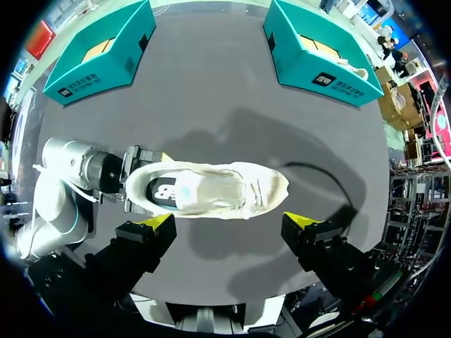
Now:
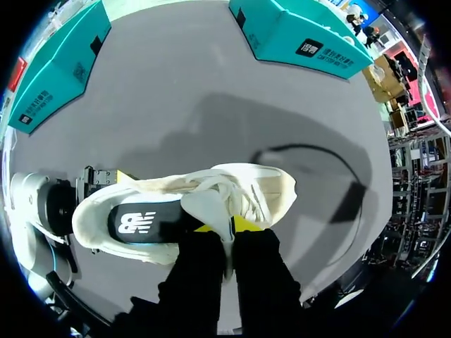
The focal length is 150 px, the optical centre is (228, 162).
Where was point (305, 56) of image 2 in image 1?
[320, 85]
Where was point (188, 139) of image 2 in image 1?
[218, 139]
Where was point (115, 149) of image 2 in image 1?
[160, 136]
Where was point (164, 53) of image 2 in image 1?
[206, 65]
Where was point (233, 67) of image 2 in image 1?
[260, 88]
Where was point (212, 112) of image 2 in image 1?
[238, 123]
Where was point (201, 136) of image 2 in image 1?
[228, 140]
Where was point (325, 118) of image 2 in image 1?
[327, 140]
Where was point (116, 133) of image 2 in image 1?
[162, 124]
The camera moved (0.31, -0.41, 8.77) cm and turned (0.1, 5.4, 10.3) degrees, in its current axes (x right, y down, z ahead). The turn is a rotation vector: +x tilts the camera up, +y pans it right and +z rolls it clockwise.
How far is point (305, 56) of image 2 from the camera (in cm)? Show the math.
In image 1: (320, 85)
Lens distortion: too large to triangulate
Estimated depth: about 24.8 cm
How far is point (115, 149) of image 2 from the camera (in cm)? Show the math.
In image 1: (160, 136)
Lens distortion: too large to triangulate
Estimated depth: about 19.8 cm
